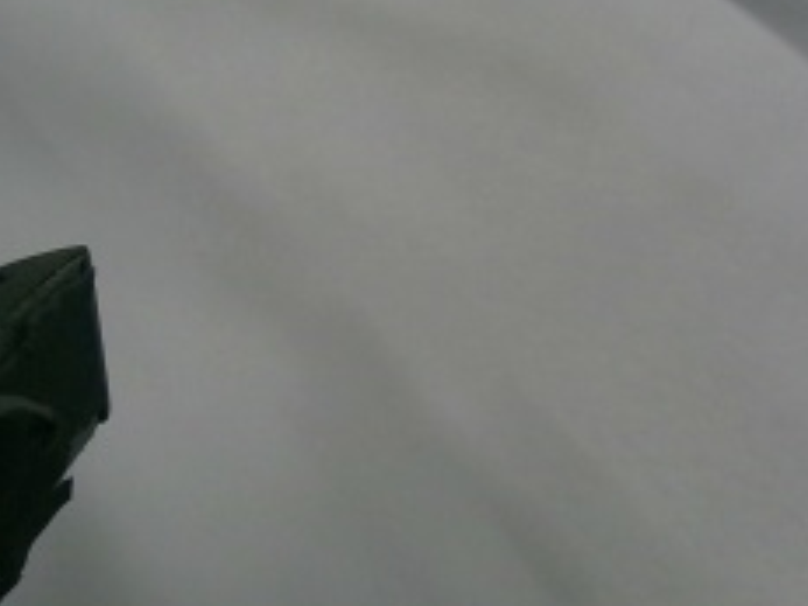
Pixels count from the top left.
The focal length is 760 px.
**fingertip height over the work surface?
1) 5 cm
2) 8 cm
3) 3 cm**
2) 8 cm

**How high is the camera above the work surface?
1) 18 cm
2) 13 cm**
1) 18 cm

